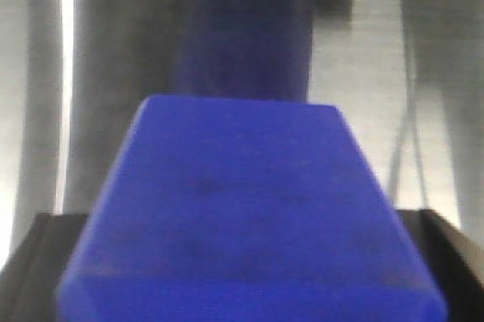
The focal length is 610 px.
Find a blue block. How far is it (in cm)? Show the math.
Position in the image: (248, 271)
Opposite edges: (75, 251), (416, 251)
Size in the image = 416 - 75 = 341 px
Actual size ~ 3.9 cm
Distance from the camera = focal length * actual size / size in the image = 610 * 3.9 / 341 = 7.0 cm
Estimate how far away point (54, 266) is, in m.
0.092
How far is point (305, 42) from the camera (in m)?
0.172
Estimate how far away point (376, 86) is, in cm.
17.0
